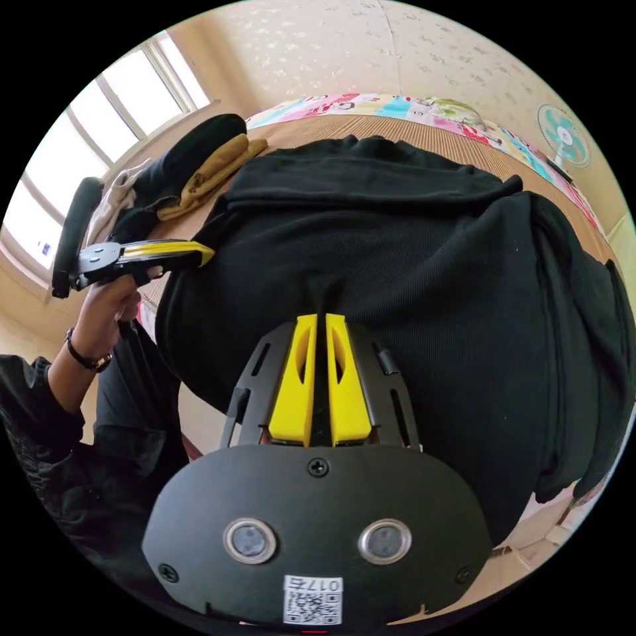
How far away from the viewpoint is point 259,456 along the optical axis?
4.8cm

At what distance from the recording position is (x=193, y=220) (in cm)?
33.5

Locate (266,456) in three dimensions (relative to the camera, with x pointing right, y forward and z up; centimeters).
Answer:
(-1.6, 4.8, -4.0)

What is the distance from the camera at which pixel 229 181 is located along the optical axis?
35.8cm

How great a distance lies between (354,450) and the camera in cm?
5.0

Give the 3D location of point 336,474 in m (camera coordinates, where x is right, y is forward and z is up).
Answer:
(0.005, 0.044, -0.043)

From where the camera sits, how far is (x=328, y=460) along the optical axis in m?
0.047

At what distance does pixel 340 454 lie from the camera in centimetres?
4.9

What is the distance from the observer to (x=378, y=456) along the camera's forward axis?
0.048 metres

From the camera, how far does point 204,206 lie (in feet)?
1.123

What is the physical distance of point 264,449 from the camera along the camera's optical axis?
0.049m
